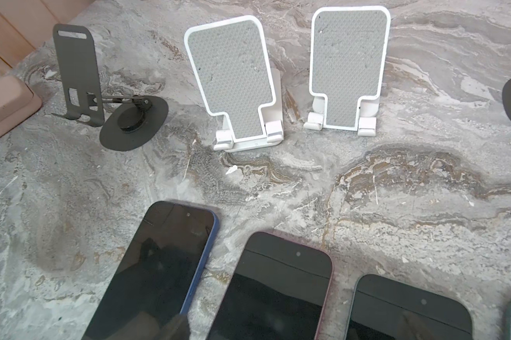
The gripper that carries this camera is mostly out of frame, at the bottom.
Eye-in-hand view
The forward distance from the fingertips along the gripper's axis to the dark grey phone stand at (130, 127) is 24.0 centimetres.
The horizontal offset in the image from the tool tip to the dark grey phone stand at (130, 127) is 18.6 centimetres left.
